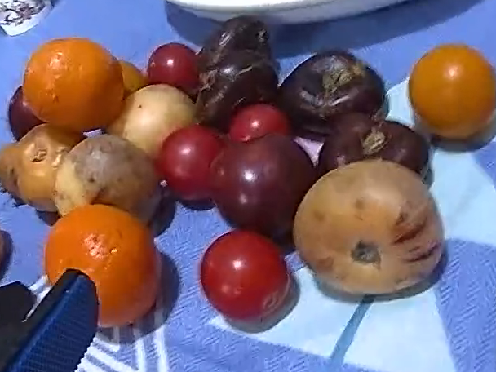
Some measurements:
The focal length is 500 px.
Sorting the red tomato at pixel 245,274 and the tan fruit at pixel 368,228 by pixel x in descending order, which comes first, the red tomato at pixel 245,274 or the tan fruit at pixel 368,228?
The tan fruit.
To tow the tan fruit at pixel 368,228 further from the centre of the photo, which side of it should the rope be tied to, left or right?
Right.
